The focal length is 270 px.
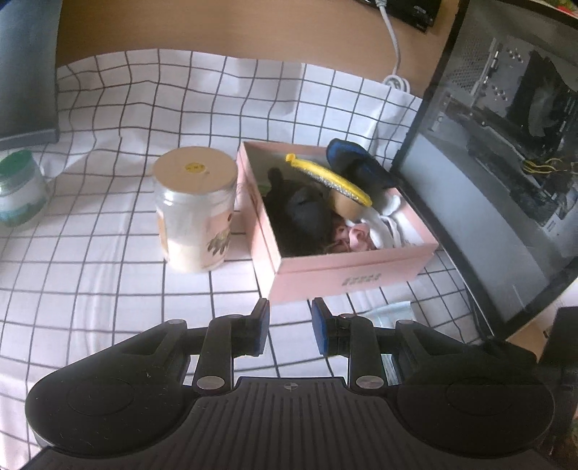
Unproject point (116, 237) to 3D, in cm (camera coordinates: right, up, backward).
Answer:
(-20.5, 0.4, -27.9)

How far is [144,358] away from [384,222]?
32.8cm

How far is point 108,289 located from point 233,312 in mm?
138

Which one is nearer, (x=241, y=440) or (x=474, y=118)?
(x=241, y=440)

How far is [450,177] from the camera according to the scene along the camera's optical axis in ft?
1.175

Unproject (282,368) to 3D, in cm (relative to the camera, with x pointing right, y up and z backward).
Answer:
(-0.5, -11.8, -23.2)

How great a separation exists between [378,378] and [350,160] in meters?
0.290

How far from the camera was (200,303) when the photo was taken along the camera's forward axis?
258 millimetres

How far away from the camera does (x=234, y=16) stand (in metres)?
0.291

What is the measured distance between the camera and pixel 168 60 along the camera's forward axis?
0.291m

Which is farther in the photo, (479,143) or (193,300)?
(479,143)

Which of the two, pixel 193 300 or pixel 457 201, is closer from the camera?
pixel 193 300

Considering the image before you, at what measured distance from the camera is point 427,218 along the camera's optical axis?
1.329 ft

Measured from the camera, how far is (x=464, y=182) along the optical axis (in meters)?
0.334

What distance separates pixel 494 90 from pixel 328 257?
1.129 ft

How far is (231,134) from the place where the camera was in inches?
15.86

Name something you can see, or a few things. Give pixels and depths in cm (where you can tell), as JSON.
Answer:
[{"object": "monitor", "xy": [25, 72]}, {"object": "open computer case", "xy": [506, 145], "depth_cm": 26.1}, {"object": "dark plush toy", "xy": [300, 217], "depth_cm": 27.2}, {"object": "pink box", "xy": [354, 278], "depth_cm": 28.0}, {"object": "green-lidded jar", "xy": [20, 188]}, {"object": "beige lid", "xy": [195, 171], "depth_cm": 21.9}]

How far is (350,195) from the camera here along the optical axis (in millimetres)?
289
